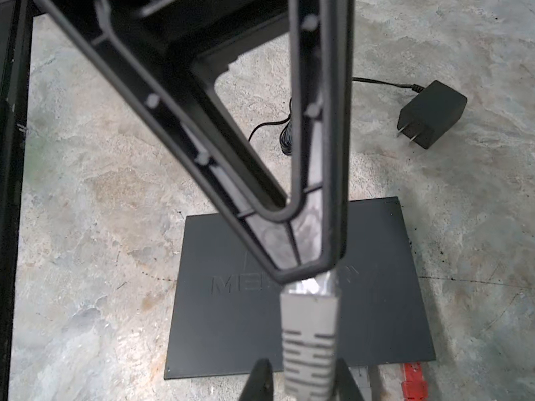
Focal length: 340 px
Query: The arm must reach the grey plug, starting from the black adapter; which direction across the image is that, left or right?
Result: left
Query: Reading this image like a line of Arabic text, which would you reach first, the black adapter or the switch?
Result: the black adapter
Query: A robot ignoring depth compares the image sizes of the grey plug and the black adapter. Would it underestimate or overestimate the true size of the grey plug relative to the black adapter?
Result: overestimate
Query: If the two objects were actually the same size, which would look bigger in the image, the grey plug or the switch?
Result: the grey plug
